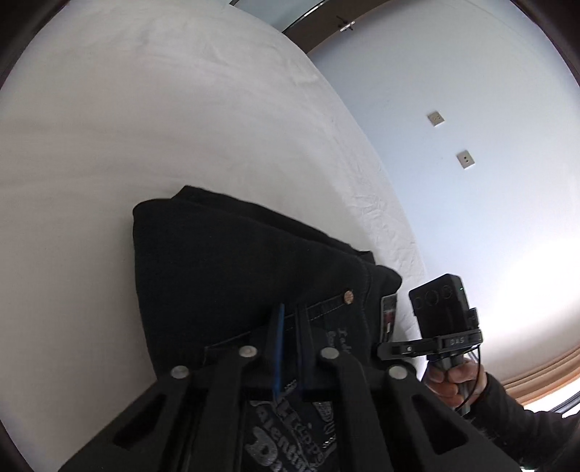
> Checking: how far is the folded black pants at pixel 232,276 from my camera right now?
I'd say 11.8 cm.
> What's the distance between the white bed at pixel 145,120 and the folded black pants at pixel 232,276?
Roughly 14.9 cm in a straight line.
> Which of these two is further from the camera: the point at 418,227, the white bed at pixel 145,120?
That's the point at 418,227.
